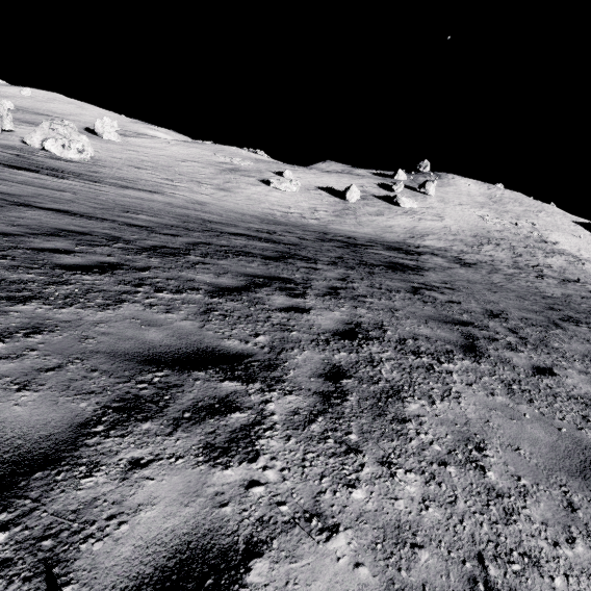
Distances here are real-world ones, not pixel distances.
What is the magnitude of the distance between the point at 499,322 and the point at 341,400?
262 inches

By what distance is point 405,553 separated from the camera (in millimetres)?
1857

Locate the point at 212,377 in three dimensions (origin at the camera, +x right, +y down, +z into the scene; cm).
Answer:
(-74, 74, 305)

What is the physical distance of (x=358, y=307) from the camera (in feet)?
21.2

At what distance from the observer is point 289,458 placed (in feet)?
7.66

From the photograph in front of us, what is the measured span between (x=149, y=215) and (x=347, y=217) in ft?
89.5

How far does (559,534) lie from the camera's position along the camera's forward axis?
2.20 metres

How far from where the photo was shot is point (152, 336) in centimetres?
353

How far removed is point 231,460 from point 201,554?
59 centimetres

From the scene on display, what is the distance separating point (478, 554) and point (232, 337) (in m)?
2.88

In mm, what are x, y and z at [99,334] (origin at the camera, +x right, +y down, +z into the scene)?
(-1918, 380, 3335)

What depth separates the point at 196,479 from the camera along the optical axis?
79.7 inches

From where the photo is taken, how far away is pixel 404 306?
738 cm

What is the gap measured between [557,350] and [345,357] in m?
5.43

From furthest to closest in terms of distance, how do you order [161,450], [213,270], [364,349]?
1. [213,270]
2. [364,349]
3. [161,450]

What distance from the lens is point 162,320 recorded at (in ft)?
13.0

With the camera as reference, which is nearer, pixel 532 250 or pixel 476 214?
pixel 532 250

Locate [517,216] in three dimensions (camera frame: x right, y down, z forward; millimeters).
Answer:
(38111, -13484, 55642)

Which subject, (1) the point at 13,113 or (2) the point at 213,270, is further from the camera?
(1) the point at 13,113

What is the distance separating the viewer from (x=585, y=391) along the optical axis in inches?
188

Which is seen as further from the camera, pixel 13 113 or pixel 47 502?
pixel 13 113

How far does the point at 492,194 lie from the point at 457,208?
26247mm

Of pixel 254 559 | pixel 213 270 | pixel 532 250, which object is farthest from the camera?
pixel 532 250
